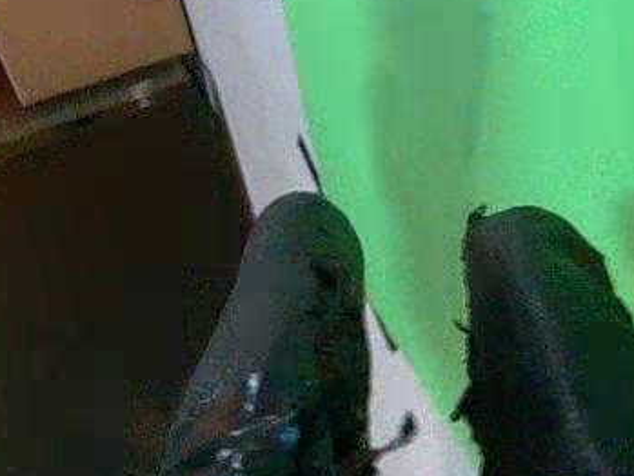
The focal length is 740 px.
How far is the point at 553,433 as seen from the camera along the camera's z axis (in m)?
0.06

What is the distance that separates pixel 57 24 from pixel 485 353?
611 mm

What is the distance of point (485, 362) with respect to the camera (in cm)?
8.6

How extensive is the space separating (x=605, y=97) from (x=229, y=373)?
0.09m

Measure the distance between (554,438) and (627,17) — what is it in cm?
7.1

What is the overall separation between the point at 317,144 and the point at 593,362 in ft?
0.95

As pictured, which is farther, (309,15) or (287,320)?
(309,15)

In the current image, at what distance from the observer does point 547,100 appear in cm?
13.7

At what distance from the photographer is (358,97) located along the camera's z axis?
9.95 inches

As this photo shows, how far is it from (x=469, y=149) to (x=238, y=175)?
534 millimetres

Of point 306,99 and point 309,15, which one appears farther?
point 306,99

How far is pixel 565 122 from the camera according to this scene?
0.13 metres

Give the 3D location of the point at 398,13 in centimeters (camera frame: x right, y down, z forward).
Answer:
(2.2, -6.0, 19.1)

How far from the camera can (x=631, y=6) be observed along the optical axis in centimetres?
10.5

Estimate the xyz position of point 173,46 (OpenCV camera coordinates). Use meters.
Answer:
(-0.129, -0.172, 0.652)

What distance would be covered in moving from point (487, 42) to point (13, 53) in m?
0.56

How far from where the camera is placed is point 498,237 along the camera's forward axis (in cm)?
8.9

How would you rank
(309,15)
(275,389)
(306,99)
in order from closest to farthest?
(275,389)
(309,15)
(306,99)

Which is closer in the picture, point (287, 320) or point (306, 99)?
point (287, 320)

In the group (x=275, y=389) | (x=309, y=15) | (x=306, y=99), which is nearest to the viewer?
(x=275, y=389)

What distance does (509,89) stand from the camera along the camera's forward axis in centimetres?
15.1

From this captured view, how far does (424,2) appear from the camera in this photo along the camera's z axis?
0.17m

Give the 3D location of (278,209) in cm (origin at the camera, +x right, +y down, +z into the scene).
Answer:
(-0.5, -0.4, 9.1)
